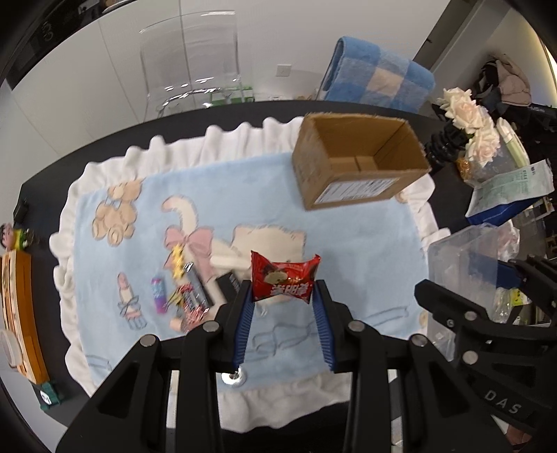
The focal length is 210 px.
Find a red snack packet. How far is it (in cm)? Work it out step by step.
Location: (271, 279)
Edges: (252, 275), (314, 279)
Apparent span = √((314 - 252)² + (279 - 275)²) = 62 px
Real span ≈ 3.2 cm
Depth = focal length × real span / apparent span = 210 × 3.2 / 62 = 10.8 cm
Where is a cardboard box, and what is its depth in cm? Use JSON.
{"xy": [347, 159], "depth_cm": 37.0}
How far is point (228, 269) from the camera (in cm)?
29.4
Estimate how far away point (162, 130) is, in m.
0.35
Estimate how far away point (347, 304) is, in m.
0.30
